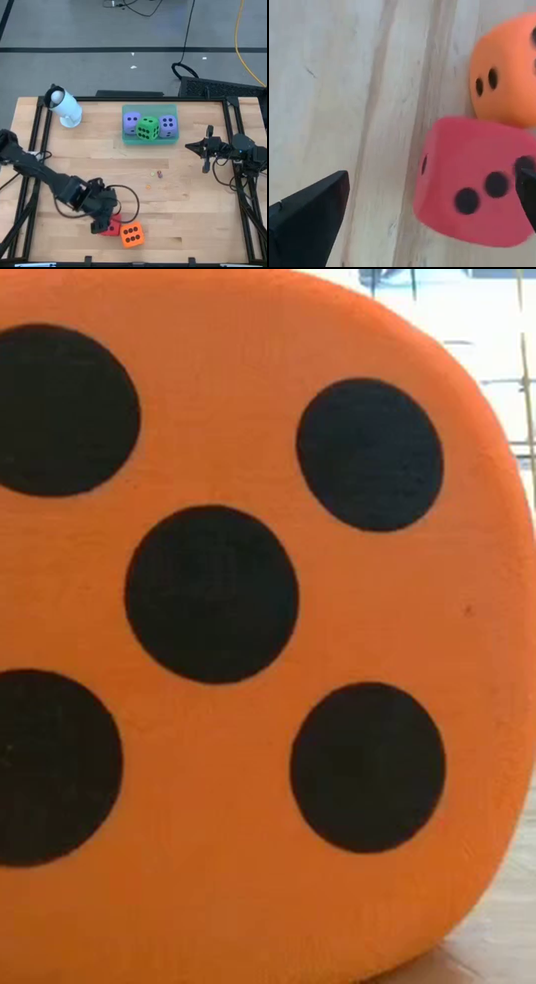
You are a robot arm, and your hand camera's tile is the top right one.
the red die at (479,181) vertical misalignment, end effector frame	down: 2.4cm
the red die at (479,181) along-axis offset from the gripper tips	3.7cm
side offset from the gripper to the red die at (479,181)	right: 3.4cm
